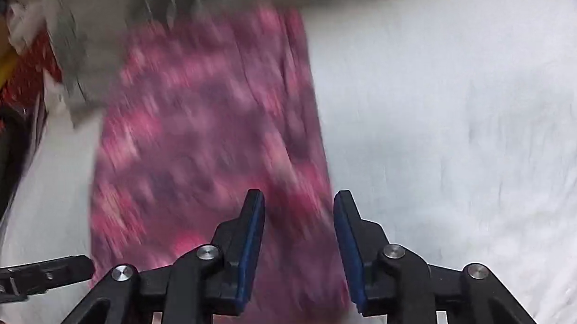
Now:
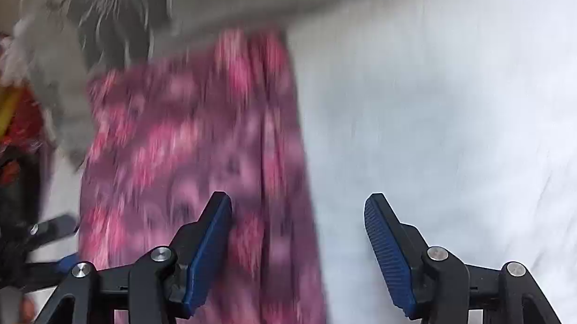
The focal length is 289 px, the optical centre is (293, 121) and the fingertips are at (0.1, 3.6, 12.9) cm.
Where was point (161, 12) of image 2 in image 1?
out of view
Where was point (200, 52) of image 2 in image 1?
[236, 17]
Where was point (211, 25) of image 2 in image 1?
out of view
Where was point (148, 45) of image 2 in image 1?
[192, 7]
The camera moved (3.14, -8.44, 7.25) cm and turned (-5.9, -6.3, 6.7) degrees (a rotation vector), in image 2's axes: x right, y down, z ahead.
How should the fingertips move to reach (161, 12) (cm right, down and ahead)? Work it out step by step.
Same point in image 1: out of view, so can't triangulate
Depth ~ 21.5 cm
Right of the camera ~ -11.3 cm
Down from the camera ~ -9.3 cm
From the fingertips = (right, down, depth) - fingertips = (-11.3, -9.3, 21.5) - (0.1, 3.6, 12.9) = (-11.4, -12.9, 8.6) cm
Between the fingers? no
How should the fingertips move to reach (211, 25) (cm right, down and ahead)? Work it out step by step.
Same point in image 1: out of view, so can't triangulate
Depth ~ 22.0 cm
Right of the camera ~ -6.8 cm
Down from the camera ~ -8.0 cm
From the fingertips = (right, down, depth) - fingertips = (-6.8, -8.0, 22.0) - (0.1, 3.6, 12.9) = (-6.9, -11.6, 9.1) cm
Between the fingers? no
